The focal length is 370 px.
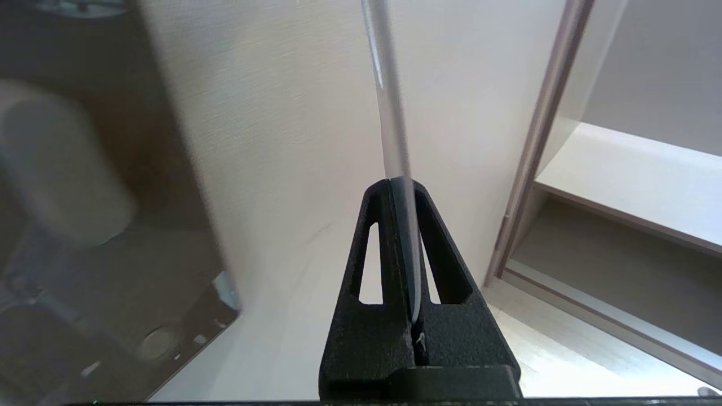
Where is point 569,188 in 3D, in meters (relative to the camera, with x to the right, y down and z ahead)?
(0.498, -0.040, 0.869)

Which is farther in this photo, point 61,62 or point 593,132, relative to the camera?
point 593,132

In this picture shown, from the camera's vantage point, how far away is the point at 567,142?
1.012 m

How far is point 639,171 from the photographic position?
0.912 m

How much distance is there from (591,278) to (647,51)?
638 millimetres

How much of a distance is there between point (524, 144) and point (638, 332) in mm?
617

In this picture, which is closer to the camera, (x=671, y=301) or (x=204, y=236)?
(x=204, y=236)

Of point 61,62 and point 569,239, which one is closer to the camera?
point 61,62

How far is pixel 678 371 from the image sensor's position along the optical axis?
89.6 centimetres

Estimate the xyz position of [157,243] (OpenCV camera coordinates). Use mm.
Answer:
(-91, 18, 164)

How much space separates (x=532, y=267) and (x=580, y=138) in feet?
1.294

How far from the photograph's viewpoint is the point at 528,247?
1.160m

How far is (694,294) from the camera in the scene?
3.397 ft

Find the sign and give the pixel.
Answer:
[389, 113]

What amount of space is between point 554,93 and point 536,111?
56mm

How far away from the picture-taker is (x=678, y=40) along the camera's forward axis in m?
0.914

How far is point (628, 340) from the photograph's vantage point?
0.949 m

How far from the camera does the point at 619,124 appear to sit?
1.084 metres
